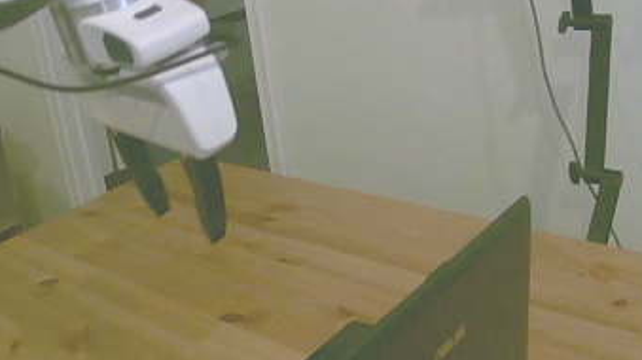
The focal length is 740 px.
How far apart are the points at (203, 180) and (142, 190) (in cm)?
10.5
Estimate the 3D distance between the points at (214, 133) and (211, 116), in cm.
1.3
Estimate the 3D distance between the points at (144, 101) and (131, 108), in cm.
2.9
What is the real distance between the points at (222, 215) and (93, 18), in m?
0.197
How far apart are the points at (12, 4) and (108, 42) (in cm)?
7.9
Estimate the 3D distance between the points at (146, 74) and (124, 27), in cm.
3.8
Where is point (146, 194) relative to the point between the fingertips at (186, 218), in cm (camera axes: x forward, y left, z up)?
1.6, 3.9, 1.9
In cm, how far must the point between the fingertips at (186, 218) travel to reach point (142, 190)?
5.0
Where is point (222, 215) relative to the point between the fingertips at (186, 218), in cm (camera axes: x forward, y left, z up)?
-3.7, -3.6, 1.0
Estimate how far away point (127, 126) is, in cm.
61.8
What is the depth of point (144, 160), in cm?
66.9
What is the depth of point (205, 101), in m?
0.537
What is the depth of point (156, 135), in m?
0.587
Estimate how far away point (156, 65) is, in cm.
53.0
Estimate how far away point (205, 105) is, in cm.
53.7
